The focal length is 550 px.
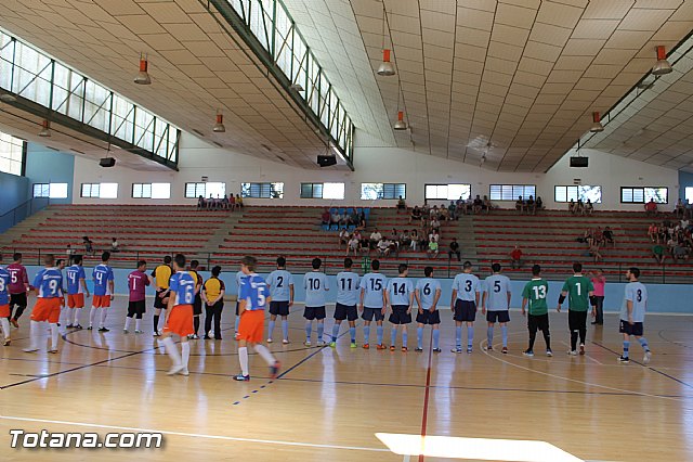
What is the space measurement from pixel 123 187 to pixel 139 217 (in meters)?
3.87

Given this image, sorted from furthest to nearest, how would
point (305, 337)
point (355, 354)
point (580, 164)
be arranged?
point (580, 164)
point (305, 337)
point (355, 354)

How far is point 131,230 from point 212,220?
4.58 metres

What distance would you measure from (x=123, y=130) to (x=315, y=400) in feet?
83.4

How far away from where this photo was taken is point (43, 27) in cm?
1449

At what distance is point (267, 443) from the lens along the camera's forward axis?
530cm

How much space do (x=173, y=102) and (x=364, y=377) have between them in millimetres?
16019

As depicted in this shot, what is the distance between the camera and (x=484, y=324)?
55.6 feet

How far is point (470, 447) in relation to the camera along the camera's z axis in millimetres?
5328

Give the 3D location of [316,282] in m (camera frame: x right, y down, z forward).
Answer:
(-0.62, 1.08, 11.51)

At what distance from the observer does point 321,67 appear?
23203 millimetres

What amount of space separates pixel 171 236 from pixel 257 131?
30.5ft

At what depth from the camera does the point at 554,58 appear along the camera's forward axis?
522 inches

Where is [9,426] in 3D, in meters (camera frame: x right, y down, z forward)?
(-3.40, 1.97, 5.55)

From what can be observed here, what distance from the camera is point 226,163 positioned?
34.8 meters

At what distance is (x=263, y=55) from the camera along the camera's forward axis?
15.6 m

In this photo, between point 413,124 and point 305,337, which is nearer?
point 305,337

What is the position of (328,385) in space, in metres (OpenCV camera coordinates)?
(-0.26, 2.21, 7.88)

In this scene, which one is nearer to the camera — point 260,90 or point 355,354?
point 355,354

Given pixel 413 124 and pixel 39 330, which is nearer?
pixel 39 330

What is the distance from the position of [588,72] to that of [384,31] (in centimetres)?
524

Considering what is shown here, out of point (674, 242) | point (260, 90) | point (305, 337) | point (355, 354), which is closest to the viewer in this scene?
point (355, 354)

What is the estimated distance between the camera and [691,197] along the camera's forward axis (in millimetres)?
31047
